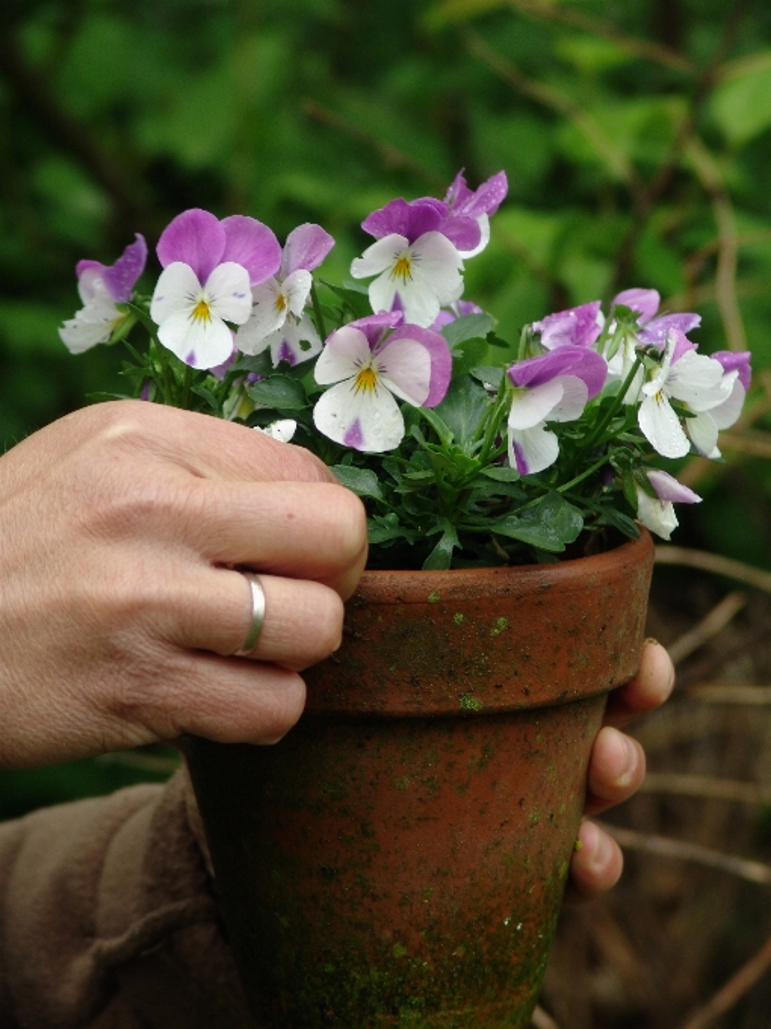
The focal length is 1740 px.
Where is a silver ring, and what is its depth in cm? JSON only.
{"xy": [254, 615], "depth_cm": 37.9}
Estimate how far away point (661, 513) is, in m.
0.44
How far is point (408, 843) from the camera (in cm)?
42.7
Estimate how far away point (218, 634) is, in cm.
37.9
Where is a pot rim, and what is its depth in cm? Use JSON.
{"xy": [495, 577], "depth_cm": 41.3}
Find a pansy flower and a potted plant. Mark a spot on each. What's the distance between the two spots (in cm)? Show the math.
Pansy flower: at (209, 282), depth ≈ 42.8 cm
Potted plant: at (442, 596), depth ≈ 40.7 cm
Offset in the image plane ≈ 9.5 cm
Depth offset = 42.8 − 40.7 = 2.1 cm
Distance = √(offset in the image plane² + depth offset²) = √(9.5² + 2.1²) = 9.7 cm
